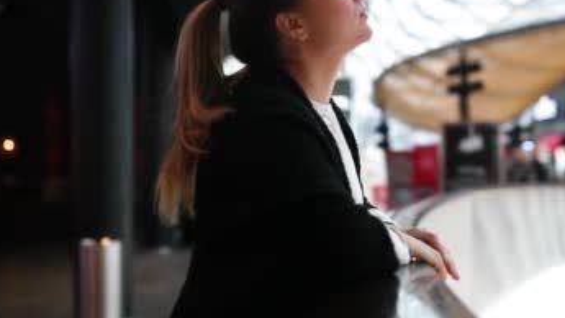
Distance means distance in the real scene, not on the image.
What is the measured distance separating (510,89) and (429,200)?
52.4 m

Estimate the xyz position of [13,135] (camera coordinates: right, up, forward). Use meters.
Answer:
(-9.85, 0.86, 37.99)

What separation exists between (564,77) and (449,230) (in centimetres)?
4730

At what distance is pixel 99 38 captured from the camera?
46.8ft

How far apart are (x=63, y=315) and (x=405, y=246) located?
12909 mm

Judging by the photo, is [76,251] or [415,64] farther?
[415,64]

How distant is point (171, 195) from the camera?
98.2 inches

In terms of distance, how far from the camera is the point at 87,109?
47.2 feet

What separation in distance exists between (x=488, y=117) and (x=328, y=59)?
68.3 metres

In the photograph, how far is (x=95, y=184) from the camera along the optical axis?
14401 mm

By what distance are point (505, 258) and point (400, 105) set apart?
57.5 meters

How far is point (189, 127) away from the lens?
2.30 m

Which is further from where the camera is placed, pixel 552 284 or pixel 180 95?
pixel 552 284

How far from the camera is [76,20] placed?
14454 millimetres

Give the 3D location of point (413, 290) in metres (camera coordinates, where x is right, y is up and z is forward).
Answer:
(0.27, -0.28, 2.09)

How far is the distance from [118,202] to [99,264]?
136 centimetres

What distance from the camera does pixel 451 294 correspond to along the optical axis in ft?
7.63

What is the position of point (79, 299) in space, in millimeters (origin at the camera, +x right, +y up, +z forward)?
(-2609, -1806, 13203)

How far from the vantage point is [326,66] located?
255cm

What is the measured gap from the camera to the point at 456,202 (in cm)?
1436

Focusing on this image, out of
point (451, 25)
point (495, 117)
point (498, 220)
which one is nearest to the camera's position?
point (498, 220)

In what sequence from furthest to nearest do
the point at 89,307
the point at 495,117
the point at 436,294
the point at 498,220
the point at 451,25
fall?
the point at 495,117 → the point at 451,25 → the point at 498,220 → the point at 89,307 → the point at 436,294

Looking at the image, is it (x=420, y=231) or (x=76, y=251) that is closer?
(x=420, y=231)
